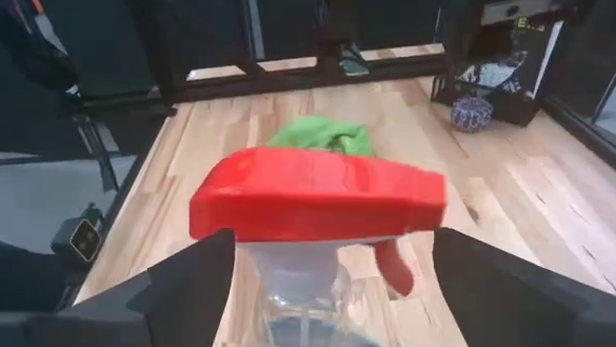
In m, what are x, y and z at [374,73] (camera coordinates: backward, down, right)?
(-0.770, -0.224, 0.148)

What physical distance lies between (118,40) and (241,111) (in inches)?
42.21

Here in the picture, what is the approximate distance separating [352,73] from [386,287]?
0.520 m

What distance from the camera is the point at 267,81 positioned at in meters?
0.773

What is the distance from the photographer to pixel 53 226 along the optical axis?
1.635 meters

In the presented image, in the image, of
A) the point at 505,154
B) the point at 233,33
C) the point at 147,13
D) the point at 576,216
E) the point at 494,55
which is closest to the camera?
the point at 494,55

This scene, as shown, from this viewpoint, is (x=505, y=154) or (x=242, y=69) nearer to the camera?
(x=505, y=154)

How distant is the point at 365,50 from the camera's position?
926mm

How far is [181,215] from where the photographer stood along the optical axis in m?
0.491

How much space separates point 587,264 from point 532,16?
32.7 centimetres

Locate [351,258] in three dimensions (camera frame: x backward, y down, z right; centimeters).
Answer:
(-41.0, 10.3, 5.2)

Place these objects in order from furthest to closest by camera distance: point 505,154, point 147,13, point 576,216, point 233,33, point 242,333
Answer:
point 233,33
point 147,13
point 505,154
point 576,216
point 242,333

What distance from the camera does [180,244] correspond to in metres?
0.448

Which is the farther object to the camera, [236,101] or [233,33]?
[233,33]

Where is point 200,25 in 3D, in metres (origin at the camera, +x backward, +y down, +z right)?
(-0.719, -0.311, -0.228)

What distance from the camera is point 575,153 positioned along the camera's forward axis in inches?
20.81

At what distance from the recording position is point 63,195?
1.808 meters

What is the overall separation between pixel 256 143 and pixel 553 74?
484 millimetres

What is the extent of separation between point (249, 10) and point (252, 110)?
1002 mm

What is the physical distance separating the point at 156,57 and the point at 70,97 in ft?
0.786

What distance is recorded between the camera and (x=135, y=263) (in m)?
0.429

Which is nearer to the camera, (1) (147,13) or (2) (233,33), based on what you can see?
(1) (147,13)

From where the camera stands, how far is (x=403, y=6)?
3.865 ft
